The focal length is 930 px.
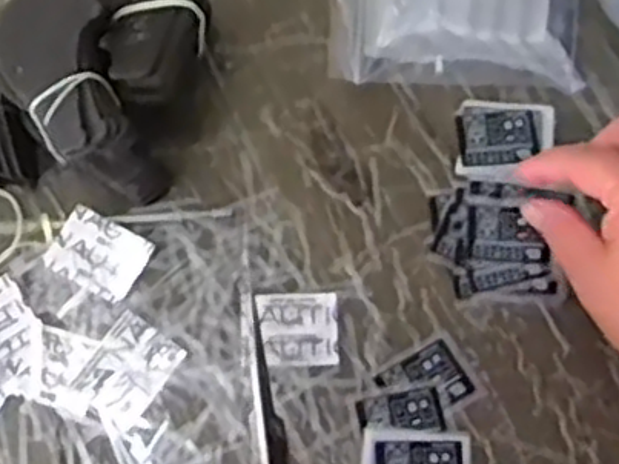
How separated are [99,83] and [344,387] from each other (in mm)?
189

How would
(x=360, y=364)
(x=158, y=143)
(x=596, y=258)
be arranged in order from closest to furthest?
(x=596, y=258), (x=360, y=364), (x=158, y=143)

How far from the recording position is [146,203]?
0.488 m

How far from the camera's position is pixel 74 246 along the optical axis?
47.4 cm

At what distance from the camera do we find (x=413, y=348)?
0.458 meters

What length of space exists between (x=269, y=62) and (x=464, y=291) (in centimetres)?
16.7

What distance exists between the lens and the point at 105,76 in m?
0.446

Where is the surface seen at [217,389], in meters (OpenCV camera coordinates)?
(-0.045, 0.077, 0.451)

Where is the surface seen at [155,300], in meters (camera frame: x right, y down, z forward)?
(-0.078, 0.035, 0.467)

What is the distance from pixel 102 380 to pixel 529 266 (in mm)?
219

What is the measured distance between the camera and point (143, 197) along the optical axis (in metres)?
0.487

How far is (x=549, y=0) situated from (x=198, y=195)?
211 millimetres

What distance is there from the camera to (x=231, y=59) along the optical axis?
0.522 metres

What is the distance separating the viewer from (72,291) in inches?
18.36

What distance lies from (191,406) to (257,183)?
12.4cm

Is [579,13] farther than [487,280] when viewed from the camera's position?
Yes

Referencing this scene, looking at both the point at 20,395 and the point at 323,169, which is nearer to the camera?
the point at 20,395

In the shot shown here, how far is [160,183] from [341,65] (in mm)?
114

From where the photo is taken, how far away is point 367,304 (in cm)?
46.7

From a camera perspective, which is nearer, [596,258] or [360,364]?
[596,258]

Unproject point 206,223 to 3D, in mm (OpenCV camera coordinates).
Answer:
(-54, -4, 483)

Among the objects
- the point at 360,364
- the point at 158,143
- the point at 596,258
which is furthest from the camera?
the point at 158,143

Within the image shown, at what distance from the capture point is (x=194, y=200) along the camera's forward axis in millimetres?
487
